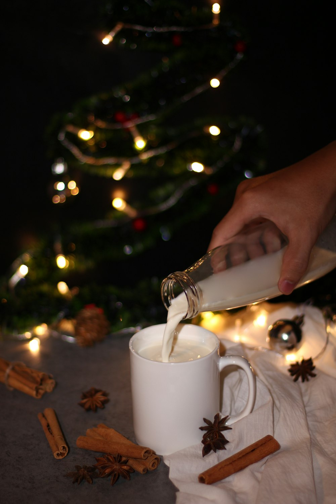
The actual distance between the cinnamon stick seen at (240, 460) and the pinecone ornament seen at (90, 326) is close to 12.0 inches.
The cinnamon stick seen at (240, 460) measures 0.5 inches across.
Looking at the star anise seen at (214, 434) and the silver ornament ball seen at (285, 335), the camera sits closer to the star anise.
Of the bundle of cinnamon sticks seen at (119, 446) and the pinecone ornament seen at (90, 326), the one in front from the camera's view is the bundle of cinnamon sticks.
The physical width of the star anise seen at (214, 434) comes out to 1.0 inches.
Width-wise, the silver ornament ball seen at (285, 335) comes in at 1.5 inches.
